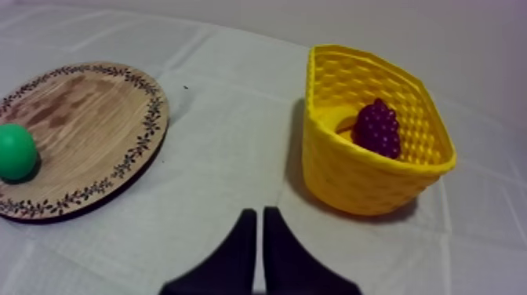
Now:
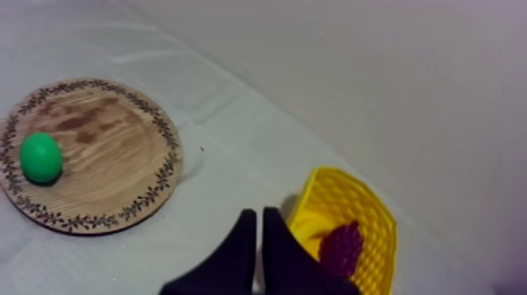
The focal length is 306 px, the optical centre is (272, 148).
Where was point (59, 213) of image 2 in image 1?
[46, 200]
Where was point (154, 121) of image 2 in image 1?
[126, 79]
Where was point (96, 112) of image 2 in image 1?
[65, 96]
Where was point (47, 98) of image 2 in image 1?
[12, 104]
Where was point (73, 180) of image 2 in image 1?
[54, 163]
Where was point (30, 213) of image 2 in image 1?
[15, 213]
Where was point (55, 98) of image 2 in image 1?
[20, 100]
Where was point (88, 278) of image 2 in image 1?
[95, 259]
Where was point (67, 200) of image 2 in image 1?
[51, 185]
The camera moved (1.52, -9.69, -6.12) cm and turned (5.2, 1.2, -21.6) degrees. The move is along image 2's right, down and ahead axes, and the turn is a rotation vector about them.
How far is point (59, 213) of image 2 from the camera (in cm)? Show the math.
In image 1: (46, 200)
Lens distortion: too large to triangulate
Depth by eye ≈ 30.8 cm
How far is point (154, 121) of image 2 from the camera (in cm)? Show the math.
In image 1: (126, 79)
Lens distortion: too large to triangulate
Depth by eye ≈ 48.4 cm
